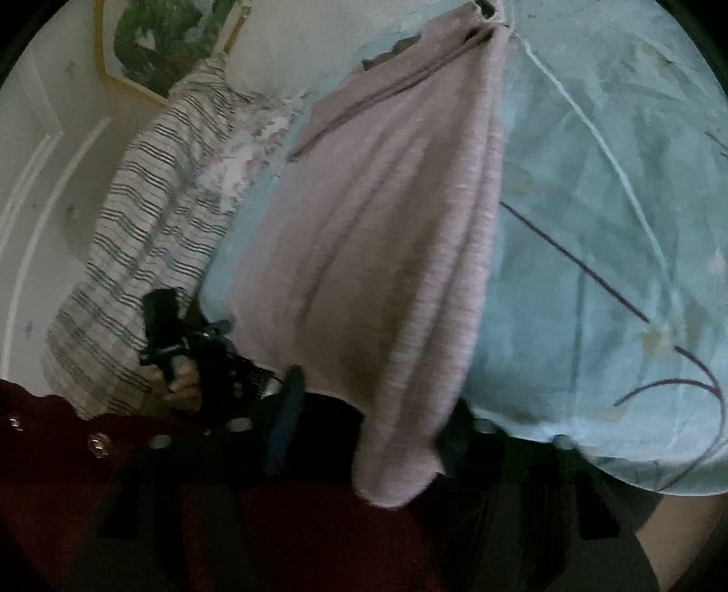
Operator: what is distance of the plaid blanket located at (150, 227) to the camera
Use m.
Robot: Around 0.577 meters.
Operator: Which one is farther, camera-wise: the surface at (210, 170) or the surface at (461, 441)?
Robot: The surface at (210, 170) is the more distant one.
Operator: Looking at this photo, what's the depth of the surface at (130, 269) in m?
Robot: Looks like 0.526 meters.
Operator: At what distance from the camera does the surface at (159, 287) appear in m?
Robot: Roughly 0.576 meters.
Operator: I need the depth offset of the surface at (214, 168) relative to the surface at (290, 147), please. Use m.
Robot: 0.121 meters more distance.
Operator: If I'm looking through this camera, how far away is the surface at (270, 113) in m?
Robot: 0.711 meters from the camera.
